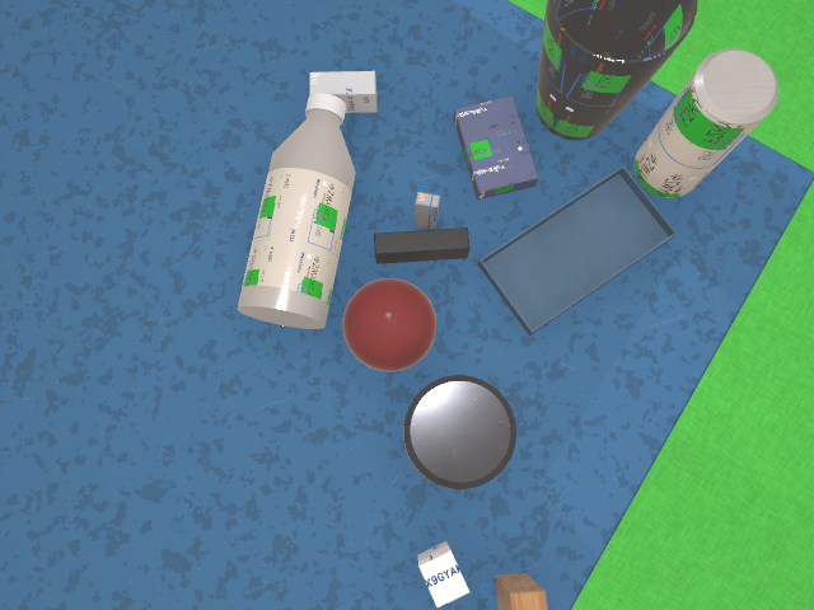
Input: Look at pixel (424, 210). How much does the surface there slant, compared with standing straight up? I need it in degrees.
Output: ~1 degree
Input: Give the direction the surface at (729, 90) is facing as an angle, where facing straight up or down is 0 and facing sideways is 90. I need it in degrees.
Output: ~0 degrees
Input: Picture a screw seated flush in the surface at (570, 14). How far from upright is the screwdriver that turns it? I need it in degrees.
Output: ~84 degrees
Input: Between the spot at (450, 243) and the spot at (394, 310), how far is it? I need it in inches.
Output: ~3 in
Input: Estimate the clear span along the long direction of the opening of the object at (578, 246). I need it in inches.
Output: ~5 in
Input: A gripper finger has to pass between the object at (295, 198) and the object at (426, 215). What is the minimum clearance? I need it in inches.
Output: ~2 in
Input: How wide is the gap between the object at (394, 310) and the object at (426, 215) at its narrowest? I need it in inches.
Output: ~2 in
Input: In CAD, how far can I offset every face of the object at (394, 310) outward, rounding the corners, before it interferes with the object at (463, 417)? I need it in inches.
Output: ~1 in
